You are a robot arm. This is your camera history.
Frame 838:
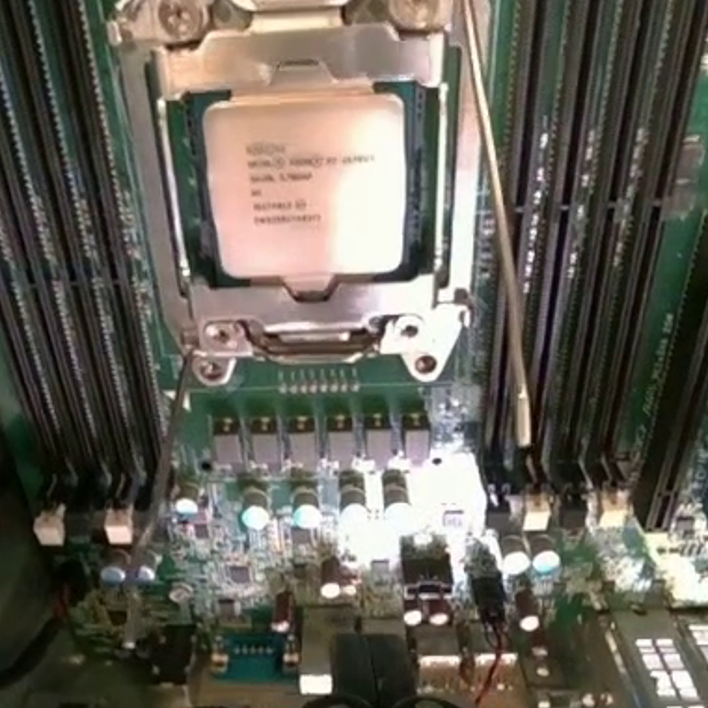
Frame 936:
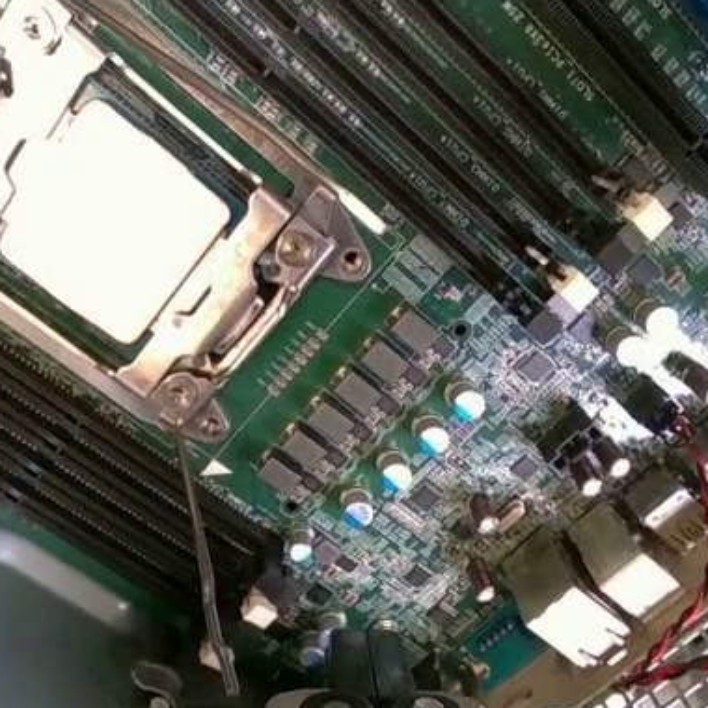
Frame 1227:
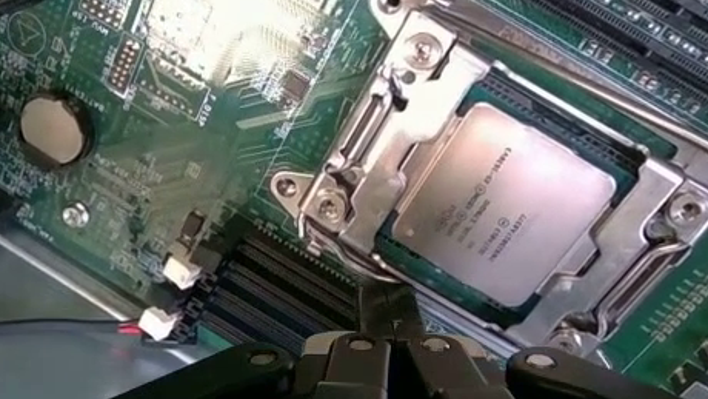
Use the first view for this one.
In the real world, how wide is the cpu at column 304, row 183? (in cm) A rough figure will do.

4

